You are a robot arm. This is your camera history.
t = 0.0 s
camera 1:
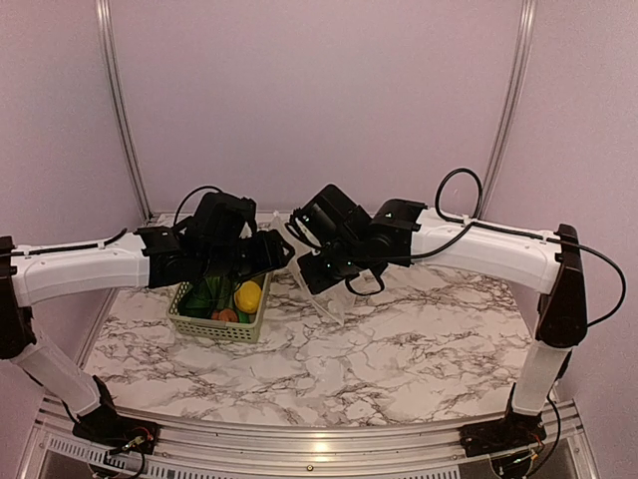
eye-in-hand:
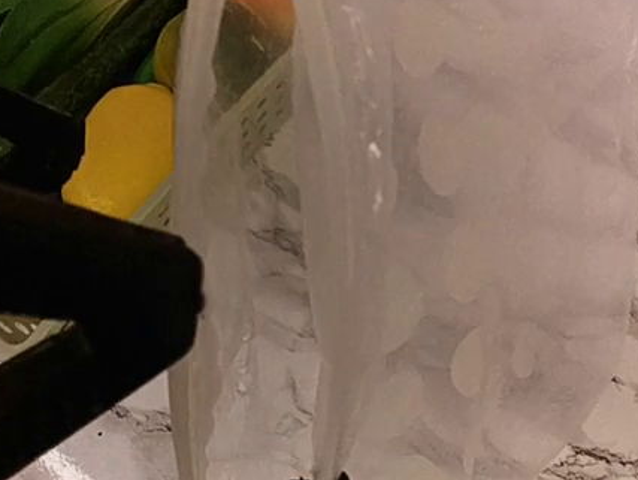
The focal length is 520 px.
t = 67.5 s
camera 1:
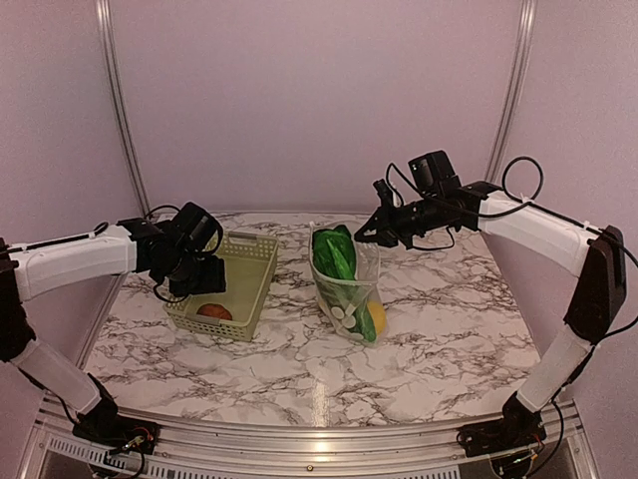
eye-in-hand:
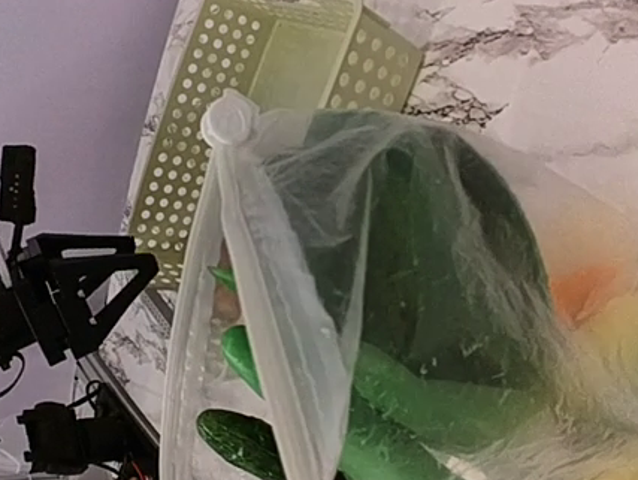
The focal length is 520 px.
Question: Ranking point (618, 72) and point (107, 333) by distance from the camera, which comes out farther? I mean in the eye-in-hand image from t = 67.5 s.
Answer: point (107, 333)

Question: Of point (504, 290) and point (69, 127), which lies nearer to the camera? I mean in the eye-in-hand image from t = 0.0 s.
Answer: point (69, 127)

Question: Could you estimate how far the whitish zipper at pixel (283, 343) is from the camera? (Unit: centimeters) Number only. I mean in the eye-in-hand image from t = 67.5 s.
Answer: 9.1

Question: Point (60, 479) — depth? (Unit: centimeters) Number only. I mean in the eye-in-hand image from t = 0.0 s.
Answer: 25.2

